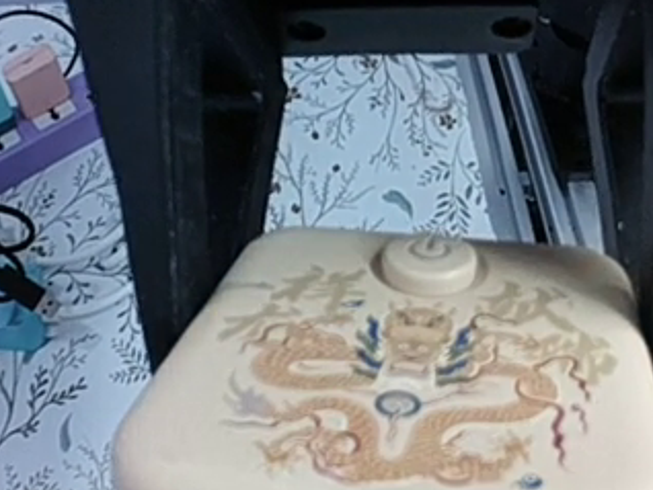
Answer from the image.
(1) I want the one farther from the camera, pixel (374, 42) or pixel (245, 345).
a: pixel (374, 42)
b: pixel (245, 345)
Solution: a
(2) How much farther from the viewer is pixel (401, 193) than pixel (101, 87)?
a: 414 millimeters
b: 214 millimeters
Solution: a
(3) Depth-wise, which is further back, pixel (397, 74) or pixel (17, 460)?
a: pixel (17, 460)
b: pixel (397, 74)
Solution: b
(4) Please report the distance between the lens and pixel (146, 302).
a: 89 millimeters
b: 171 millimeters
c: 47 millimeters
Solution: a
